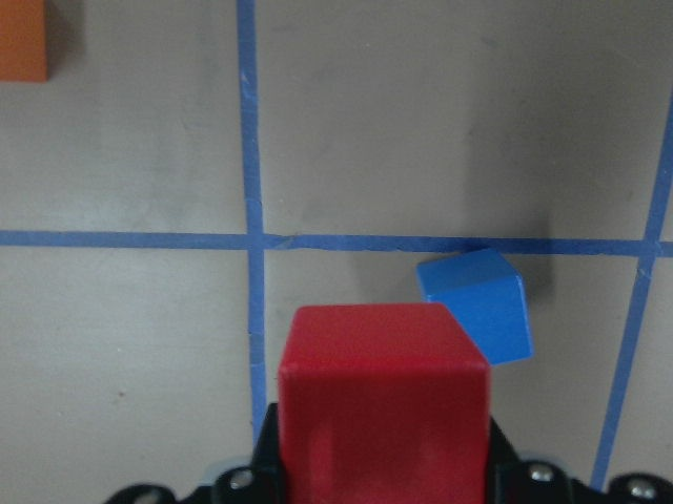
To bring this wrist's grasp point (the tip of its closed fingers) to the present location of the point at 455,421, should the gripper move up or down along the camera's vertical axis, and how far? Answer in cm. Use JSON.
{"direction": "up", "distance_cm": 1.8}

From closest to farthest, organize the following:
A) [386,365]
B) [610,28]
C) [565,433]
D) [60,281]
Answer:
[386,365] → [610,28] → [60,281] → [565,433]

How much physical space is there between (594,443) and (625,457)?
0.026m

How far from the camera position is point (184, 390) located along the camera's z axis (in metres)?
0.329

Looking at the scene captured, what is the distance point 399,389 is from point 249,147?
20.2 centimetres

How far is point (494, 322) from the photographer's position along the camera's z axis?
10.03 inches

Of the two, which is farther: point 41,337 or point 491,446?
point 41,337

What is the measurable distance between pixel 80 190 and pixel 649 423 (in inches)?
15.76

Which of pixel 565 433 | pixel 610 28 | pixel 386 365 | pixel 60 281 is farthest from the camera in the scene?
pixel 565 433

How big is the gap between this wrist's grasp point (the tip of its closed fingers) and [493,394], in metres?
0.193

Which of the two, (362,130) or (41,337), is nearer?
(362,130)

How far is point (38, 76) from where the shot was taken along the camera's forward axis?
10.42 inches

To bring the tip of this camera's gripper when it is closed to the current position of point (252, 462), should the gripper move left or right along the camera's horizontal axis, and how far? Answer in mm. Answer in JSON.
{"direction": "left", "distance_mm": 34}

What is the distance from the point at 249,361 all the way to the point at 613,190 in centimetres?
24.9

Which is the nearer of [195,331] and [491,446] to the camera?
[491,446]

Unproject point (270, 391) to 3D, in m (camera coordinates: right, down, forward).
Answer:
(-0.049, 0.096, 0.328)

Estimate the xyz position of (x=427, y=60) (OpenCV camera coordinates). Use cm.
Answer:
(4.6, -10.3, 26.6)

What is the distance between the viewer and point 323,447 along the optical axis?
0.381 feet

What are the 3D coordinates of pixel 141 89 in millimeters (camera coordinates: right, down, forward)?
(-113, -90, 273)

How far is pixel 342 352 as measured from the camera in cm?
12.0

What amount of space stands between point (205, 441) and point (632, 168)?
32.7 cm

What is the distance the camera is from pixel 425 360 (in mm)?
118

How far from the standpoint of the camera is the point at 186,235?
0.976 feet

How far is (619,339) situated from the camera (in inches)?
12.31

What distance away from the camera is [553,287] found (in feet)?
0.994

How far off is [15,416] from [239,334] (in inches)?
6.87

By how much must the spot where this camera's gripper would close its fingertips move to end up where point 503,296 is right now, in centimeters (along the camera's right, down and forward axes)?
(7.2, -3.5, 9.1)
